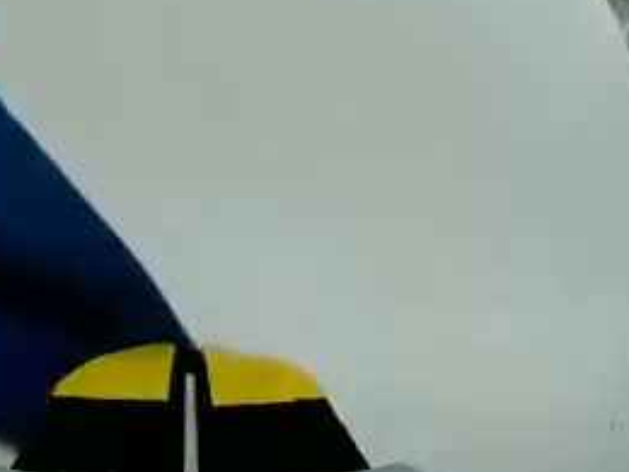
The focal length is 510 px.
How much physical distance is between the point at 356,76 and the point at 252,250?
9.6 centimetres

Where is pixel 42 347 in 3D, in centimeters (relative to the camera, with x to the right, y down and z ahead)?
(-7.3, 3.4, 12.6)

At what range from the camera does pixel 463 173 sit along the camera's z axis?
0.680ft

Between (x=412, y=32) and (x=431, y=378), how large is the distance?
0.165m

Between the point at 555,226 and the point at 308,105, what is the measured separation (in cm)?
12.2

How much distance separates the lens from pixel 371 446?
150mm

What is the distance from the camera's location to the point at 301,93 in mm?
201

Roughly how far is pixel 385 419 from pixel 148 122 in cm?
13.2

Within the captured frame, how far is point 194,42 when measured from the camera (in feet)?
0.649

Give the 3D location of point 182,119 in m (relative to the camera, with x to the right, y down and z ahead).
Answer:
(-0.048, -0.042, 0.180)

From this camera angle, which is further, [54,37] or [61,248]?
[54,37]

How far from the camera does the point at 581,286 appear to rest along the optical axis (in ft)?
0.657

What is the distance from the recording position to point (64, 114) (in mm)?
165

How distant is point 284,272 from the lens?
166 millimetres

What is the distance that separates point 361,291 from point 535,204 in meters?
0.096

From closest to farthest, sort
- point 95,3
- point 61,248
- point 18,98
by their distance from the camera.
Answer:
point 61,248, point 18,98, point 95,3

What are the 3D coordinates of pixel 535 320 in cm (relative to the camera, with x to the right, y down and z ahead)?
(8.7, 3.6, 18.7)

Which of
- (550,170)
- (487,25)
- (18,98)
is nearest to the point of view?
(18,98)

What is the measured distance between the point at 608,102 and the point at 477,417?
0.209 m

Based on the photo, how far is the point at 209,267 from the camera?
0.159 m

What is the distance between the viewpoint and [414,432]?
156mm

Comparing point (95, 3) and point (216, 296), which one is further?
point (95, 3)

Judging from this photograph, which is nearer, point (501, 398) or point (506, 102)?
point (501, 398)
